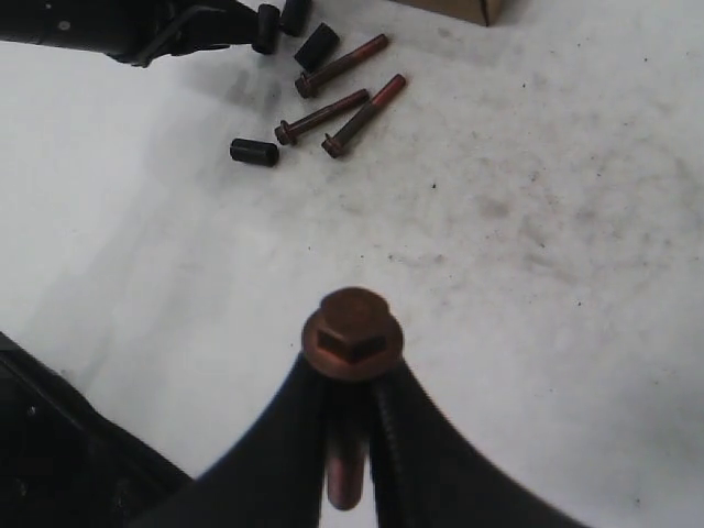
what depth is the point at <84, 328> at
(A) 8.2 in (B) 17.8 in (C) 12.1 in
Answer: B
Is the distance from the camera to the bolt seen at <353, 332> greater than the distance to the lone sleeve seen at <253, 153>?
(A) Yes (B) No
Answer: B
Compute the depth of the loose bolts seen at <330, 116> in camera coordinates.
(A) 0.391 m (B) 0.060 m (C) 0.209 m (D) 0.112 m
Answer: A
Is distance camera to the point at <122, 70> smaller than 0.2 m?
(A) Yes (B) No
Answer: B
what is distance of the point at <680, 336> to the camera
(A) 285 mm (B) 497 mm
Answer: A
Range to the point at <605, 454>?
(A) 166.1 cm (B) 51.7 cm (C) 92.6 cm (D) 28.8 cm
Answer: D
